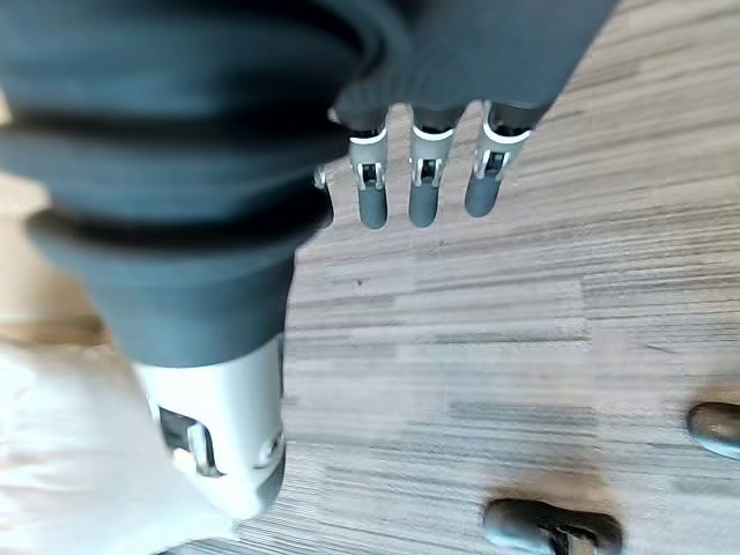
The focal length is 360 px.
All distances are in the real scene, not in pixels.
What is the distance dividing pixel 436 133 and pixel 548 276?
1.821ft

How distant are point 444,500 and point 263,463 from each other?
0.636 meters

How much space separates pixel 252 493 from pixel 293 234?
0.076 metres

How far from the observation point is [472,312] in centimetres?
63.7

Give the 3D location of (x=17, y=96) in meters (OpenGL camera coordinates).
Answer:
(-0.040, 0.024, -0.043)

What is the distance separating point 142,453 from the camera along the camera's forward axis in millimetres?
601

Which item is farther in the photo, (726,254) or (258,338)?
(726,254)

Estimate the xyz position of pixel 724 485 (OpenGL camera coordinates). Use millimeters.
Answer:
(501, -254, -481)

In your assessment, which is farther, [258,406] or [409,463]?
[409,463]

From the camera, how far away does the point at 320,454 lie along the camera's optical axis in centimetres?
71.6

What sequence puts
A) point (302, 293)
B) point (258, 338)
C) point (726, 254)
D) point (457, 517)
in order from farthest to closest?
point (302, 293), point (457, 517), point (726, 254), point (258, 338)

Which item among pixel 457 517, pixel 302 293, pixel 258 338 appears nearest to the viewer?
pixel 258 338

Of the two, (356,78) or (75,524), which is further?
(75,524)

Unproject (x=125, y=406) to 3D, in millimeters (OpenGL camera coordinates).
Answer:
(-368, -178, -592)

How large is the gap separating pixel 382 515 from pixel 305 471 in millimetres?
167

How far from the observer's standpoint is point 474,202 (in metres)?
0.176

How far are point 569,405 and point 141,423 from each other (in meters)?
0.687

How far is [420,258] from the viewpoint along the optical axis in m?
0.687

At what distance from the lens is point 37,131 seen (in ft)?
0.149

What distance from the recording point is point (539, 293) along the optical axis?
599 millimetres

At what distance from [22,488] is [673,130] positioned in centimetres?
108.7

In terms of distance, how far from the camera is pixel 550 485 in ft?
1.849

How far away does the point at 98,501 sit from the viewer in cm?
54.7
